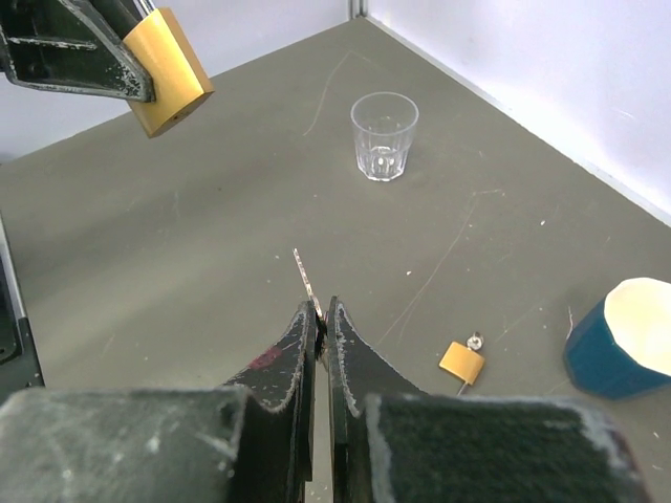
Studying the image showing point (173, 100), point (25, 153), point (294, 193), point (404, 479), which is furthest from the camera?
point (25, 153)

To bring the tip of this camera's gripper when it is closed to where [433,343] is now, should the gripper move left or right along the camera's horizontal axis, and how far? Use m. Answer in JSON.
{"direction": "right", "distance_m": 0.108}

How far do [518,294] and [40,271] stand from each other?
0.584m

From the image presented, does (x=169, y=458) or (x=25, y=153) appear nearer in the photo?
(x=169, y=458)

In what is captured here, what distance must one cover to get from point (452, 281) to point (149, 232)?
0.392m

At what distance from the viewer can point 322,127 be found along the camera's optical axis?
25.07 inches

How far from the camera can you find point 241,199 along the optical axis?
563 millimetres

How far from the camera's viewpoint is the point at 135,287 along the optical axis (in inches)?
19.48

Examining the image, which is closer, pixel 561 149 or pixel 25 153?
pixel 561 149

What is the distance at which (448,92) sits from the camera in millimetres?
667

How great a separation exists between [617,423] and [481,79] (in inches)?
21.31

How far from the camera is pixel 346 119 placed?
643mm

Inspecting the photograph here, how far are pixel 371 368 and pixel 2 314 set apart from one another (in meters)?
0.552

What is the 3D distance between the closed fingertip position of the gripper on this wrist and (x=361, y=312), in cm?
31.7

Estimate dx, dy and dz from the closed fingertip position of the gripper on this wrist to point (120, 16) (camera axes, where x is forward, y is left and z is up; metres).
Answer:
(0.071, 0.113, 0.150)

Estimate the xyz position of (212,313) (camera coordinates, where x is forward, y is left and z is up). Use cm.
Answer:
(47.0, 14.1, -6.8)

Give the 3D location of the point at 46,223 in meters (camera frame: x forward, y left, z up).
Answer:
(0.561, 0.398, 0.043)

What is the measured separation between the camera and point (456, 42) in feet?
2.264

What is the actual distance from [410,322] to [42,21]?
0.389 m

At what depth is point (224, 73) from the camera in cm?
73.2

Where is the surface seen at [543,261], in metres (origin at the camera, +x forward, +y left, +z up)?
(0.484, -0.246, -0.008)

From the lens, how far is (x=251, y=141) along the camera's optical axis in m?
0.627

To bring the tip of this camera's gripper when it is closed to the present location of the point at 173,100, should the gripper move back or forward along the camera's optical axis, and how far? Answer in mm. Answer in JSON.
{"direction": "forward", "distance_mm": 65}

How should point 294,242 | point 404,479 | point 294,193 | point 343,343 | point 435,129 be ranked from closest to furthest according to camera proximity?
point 404,479 < point 343,343 < point 294,242 < point 294,193 < point 435,129

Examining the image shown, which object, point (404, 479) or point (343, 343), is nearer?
point (404, 479)

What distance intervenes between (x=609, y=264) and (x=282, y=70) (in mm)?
591

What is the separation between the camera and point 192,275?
501mm
